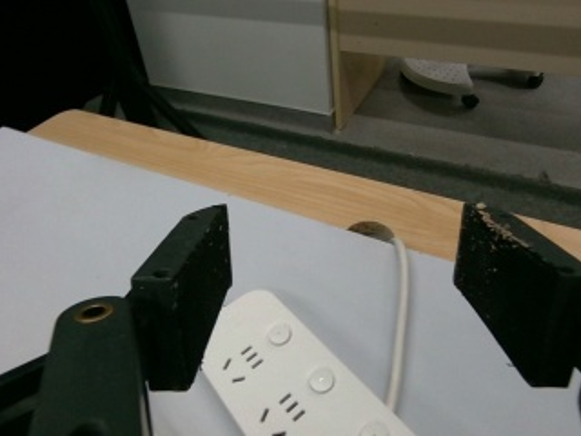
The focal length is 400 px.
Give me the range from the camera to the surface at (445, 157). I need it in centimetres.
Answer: approximately 145.7cm
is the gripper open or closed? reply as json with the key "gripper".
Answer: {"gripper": "open"}
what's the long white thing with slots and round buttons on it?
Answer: it's a power strip with several outlets.
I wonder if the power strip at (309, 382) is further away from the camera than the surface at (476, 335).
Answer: no
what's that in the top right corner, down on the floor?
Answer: the wheeled base of a chair
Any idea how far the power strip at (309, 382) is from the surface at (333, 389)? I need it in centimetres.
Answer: approximately 1.4cm
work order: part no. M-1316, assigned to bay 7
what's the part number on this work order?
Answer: the part number is M-1316.
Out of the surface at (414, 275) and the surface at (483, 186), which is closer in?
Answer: the surface at (414, 275)
